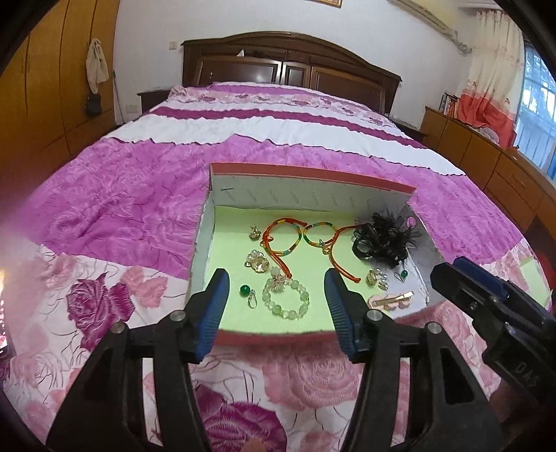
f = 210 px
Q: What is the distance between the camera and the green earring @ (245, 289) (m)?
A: 0.195 m.
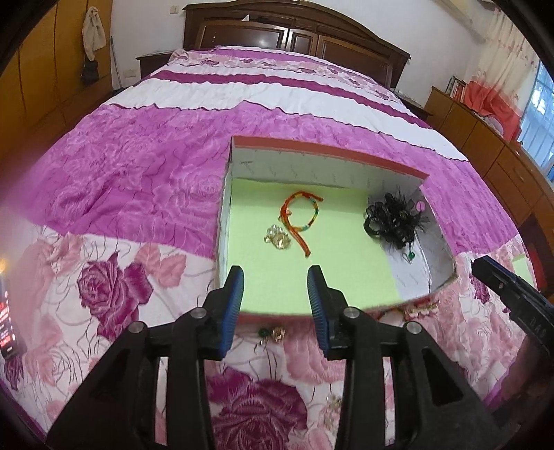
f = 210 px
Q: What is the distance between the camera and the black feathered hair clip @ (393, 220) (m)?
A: 0.238 m.
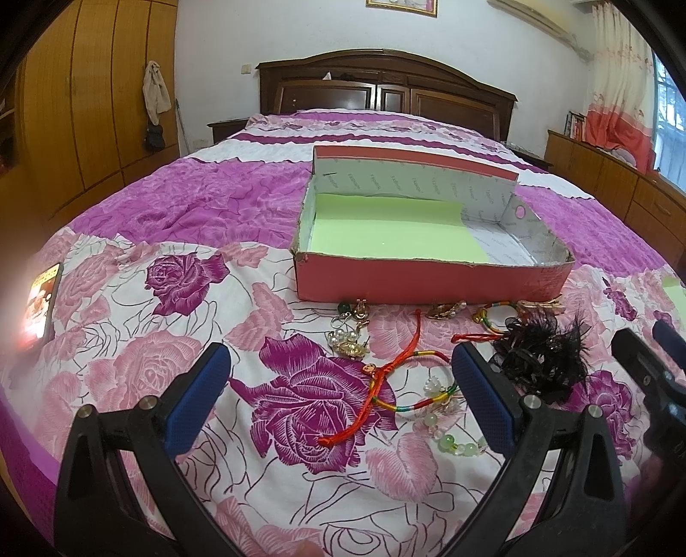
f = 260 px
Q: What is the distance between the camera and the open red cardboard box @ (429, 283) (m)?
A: 0.190 m.
